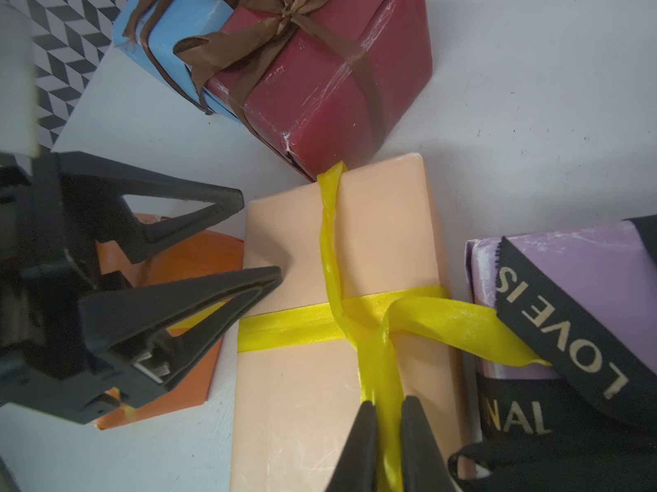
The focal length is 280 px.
What's farther from the viewpoint: the spot at pixel (520, 118) or the spot at pixel (635, 434)? Return JSON.
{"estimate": "spot at pixel (520, 118)"}
What distance separates the spot at pixel (281, 128) from the camera? Use cm. Return JSON.
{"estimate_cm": 18.5}
The spot at pixel (385, 340) — depth? Use cm. Return JSON.
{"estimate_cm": 11.0}
Check whether the spot at pixel (68, 101) lies at a greater depth than the spot at pixel (538, 384). Return JSON.
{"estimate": true}
Less than 20cm between the lens and the spot at pixel (142, 117)? Return JSON.
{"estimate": false}
